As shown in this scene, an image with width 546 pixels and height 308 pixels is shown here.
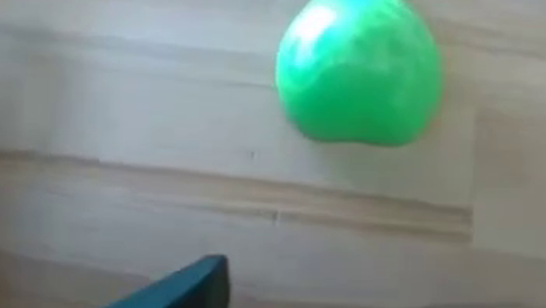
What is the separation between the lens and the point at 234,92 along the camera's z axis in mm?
152

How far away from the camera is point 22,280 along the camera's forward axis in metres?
0.14

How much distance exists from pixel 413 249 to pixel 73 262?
0.293ft

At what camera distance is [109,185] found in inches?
5.69

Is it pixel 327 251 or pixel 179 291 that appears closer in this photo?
pixel 179 291

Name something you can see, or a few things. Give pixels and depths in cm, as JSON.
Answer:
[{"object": "green pear", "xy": [360, 56], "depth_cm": 12.9}]

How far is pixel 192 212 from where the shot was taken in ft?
0.46

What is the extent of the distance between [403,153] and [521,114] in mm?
39

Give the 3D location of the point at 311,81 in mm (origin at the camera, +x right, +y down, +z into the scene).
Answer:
(11, -19, 134)

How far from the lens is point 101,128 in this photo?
15.1cm

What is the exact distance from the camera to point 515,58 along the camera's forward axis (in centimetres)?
15.1

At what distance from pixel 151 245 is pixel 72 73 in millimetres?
57

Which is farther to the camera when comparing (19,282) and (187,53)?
(187,53)

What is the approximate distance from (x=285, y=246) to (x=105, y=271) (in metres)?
0.05

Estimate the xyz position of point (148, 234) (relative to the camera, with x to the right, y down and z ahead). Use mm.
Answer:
(-32, 22, 139)

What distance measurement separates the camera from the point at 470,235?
0.435ft

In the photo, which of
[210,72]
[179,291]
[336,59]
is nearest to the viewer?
[179,291]

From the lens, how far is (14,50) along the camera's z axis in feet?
0.53
